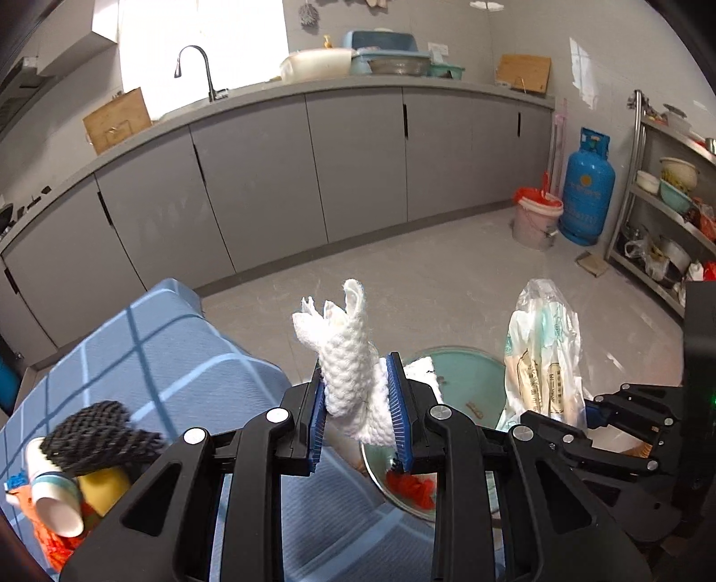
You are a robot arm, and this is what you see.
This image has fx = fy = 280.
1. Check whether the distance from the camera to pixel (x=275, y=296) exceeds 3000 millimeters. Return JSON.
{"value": false}
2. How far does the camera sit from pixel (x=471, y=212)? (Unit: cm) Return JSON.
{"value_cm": 144.0}
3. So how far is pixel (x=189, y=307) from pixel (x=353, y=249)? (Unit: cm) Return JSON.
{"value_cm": 101.2}
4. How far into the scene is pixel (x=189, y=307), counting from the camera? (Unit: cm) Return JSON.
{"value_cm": 33.1}
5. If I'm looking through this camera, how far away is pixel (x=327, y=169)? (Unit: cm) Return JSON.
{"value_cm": 100.3}
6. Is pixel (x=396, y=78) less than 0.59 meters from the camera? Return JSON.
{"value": false}
